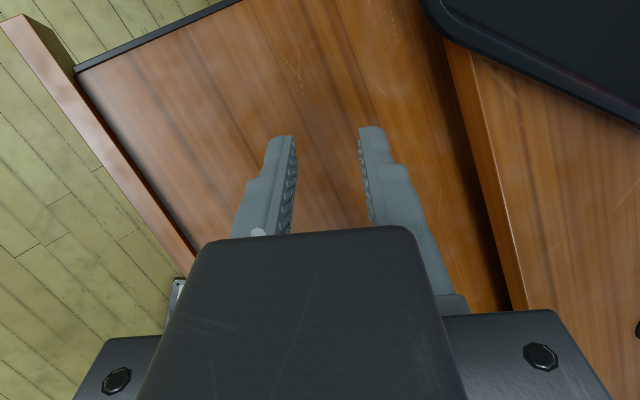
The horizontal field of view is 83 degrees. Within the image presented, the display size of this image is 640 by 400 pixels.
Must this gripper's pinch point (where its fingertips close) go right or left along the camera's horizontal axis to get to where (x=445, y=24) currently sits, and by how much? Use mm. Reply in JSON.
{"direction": "right", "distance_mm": 72}

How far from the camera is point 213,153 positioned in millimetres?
304

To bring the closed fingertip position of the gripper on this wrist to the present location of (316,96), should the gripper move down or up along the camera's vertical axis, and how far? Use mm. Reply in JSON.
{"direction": "up", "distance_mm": 69}

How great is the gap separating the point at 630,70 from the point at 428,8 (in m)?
0.232

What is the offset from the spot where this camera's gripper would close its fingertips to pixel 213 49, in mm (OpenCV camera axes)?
(-87, -94, 117)

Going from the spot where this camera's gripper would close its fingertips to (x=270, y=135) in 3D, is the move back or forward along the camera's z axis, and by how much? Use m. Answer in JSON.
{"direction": "forward", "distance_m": 0.151}

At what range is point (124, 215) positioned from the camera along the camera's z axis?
0.902 metres

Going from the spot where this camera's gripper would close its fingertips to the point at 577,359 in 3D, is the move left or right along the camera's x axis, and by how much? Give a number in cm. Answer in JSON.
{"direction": "right", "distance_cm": 3.5}

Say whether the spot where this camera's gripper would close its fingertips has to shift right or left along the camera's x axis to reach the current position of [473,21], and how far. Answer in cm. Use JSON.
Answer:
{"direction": "right", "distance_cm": 10.0}

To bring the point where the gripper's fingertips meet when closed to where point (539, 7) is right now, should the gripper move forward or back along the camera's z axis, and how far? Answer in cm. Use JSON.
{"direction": "forward", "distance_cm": 9.4}

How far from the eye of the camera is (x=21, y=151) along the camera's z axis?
792mm

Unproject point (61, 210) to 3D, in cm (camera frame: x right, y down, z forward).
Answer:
(-60.7, 2.5, 84.9)

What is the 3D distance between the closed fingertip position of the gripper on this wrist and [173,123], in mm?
173

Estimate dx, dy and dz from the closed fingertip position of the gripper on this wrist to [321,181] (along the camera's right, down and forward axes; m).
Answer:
(-0.002, 0.006, 0.180)

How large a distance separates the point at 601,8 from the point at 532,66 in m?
0.100

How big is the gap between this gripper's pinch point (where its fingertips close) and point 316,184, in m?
0.180

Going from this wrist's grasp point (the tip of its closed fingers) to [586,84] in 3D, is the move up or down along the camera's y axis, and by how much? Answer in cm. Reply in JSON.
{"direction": "up", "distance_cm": 6.6}

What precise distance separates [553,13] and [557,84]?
2.14 inches

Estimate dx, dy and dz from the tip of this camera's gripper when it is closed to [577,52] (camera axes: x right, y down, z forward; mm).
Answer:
(201, -93, 119)

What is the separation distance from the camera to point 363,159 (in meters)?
0.141
